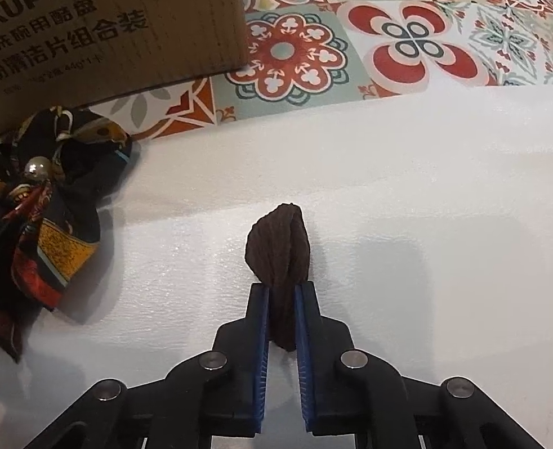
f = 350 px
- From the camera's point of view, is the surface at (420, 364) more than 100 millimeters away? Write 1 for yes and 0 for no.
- 1
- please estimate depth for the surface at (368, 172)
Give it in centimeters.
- 16.6 centimeters
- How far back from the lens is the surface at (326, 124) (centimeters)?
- 17.8 centimeters
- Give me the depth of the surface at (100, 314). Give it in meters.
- 0.146 meters
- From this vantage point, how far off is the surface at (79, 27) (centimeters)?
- 13.2 centimeters
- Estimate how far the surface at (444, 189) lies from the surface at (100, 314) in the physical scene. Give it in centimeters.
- 18.0 centimeters
